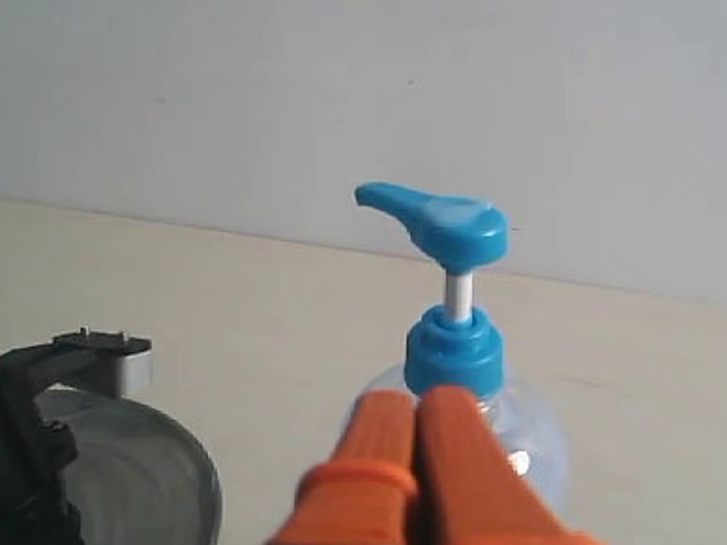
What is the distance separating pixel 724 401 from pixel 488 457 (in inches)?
23.34

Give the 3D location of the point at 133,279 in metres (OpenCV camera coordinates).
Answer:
(-0.197, 0.006, 0.808)

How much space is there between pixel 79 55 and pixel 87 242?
170 mm

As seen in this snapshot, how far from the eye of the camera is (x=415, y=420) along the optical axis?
10.7 cm

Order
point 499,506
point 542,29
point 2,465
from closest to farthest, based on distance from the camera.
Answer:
point 499,506, point 2,465, point 542,29

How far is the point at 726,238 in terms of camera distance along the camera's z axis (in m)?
0.711

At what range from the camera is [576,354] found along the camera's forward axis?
690 mm

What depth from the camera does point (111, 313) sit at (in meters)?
0.762

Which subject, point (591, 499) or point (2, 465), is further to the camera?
point (591, 499)

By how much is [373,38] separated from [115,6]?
0.234 meters

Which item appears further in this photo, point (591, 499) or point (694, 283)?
point (694, 283)

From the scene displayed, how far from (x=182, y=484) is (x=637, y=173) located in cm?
40.3

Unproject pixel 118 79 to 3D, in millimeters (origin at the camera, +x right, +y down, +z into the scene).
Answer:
(-219, -173, 829)

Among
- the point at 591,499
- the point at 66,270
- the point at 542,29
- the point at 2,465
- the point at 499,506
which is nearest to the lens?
the point at 499,506

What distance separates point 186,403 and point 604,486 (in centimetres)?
28.7

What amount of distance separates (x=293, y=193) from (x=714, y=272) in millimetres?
365

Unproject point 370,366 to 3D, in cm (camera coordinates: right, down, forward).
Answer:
(0.5, 6.9, 69.1)

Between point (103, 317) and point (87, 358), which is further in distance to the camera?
point (103, 317)

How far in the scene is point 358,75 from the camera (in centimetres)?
74.6

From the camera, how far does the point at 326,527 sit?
0.086 meters

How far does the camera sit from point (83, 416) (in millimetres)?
631

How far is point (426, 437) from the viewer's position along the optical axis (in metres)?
0.103

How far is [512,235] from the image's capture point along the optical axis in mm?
774
